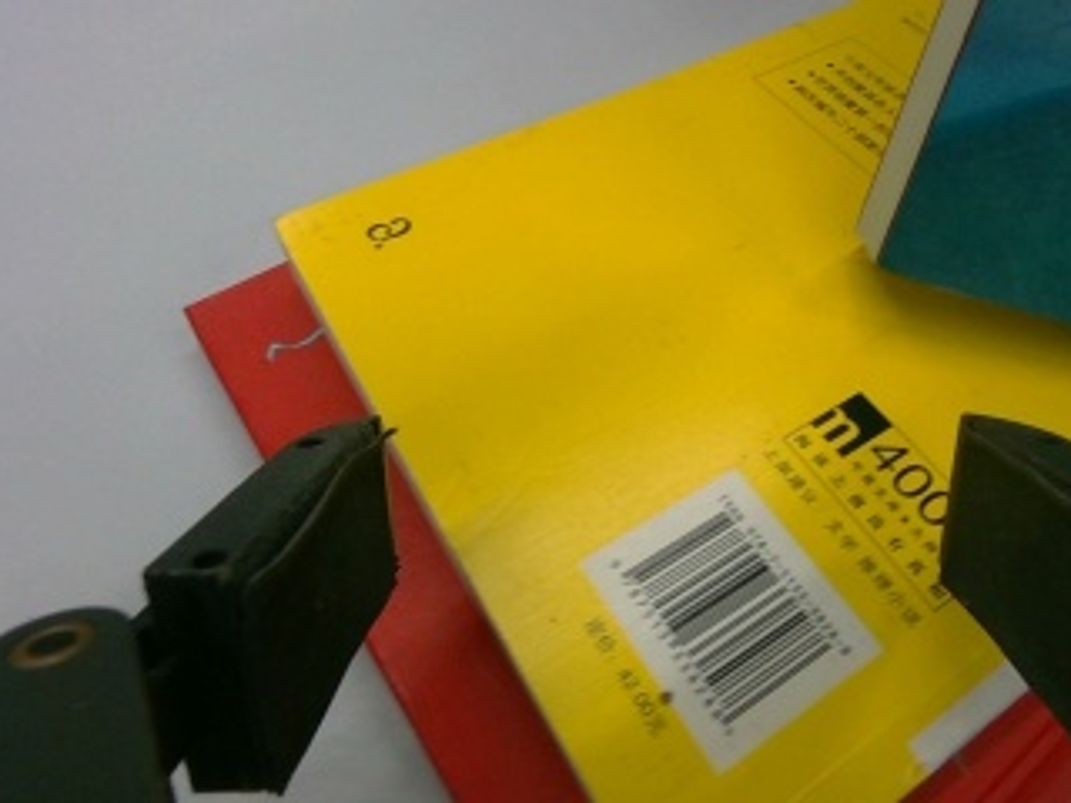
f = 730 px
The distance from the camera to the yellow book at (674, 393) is 13 centimeters.
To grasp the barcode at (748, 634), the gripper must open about 3 centimeters.
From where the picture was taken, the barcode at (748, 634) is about 11 centimeters away.
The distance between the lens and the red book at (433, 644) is 12 centimeters.
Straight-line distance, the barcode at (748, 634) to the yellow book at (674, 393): 4 centimeters.
